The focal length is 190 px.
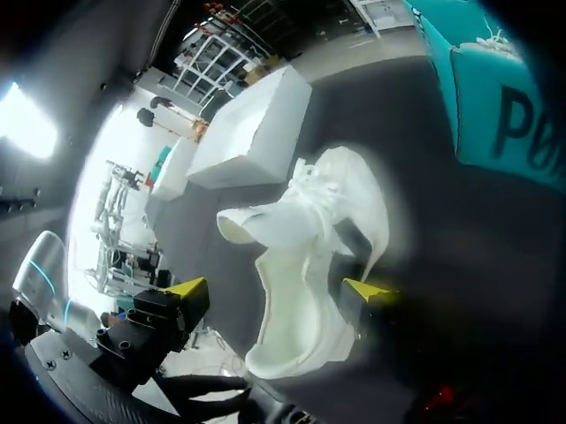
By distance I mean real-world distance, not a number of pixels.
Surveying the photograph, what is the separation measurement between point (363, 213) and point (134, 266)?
4.194 metres

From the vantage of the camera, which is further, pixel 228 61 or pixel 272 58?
pixel 228 61

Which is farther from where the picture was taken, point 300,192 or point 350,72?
point 350,72

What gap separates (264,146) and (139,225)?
3.978 meters

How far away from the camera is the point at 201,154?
0.572 metres

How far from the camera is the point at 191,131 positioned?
151.49 inches

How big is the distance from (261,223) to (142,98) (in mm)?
4966

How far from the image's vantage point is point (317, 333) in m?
0.139

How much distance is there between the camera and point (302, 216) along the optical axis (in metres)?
0.154

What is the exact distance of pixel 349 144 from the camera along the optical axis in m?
0.281

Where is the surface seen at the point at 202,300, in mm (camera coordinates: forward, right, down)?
(93, -43, 50)

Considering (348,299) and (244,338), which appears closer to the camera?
(348,299)

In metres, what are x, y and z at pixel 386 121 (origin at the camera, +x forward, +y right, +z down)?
(0.241, 0.178, -0.150)

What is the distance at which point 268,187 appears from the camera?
0.390 meters

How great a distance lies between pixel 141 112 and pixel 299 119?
4482 mm

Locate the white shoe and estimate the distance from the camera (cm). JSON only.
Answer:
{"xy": [309, 256], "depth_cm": 14.3}

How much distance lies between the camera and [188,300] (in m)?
0.078

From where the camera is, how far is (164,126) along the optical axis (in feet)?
11.111
